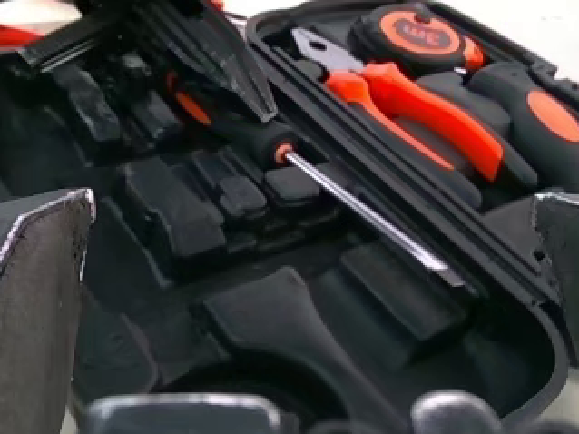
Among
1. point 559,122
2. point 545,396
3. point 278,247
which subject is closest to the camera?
point 545,396

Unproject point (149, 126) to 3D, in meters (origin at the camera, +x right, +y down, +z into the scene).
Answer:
(-0.059, -0.039, 0.299)

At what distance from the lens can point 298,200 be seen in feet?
0.877

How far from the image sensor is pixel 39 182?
0.895 feet

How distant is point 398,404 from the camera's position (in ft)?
0.702

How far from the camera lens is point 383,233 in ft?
0.858

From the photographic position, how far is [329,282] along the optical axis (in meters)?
0.250

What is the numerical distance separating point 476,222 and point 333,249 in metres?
0.053

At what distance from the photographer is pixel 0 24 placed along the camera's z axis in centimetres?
38.0

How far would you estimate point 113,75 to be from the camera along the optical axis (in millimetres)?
312

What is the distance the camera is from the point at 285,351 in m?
0.210

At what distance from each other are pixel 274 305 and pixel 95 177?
0.103 m

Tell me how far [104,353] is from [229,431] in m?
0.158

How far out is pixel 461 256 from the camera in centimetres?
24.8

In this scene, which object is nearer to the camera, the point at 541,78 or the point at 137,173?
the point at 137,173

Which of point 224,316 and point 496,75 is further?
point 496,75

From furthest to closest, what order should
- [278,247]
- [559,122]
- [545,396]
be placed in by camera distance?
[559,122]
[278,247]
[545,396]

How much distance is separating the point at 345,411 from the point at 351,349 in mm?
31

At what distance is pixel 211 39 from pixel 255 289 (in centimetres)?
12.0

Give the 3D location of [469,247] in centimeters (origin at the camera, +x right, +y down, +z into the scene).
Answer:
(6.2, 1.0, 25.0)

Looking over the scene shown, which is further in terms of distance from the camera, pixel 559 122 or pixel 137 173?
pixel 559 122

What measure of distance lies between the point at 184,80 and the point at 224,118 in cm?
2.4

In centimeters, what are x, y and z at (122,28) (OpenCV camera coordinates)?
(-7.1, -8.1, 30.3)
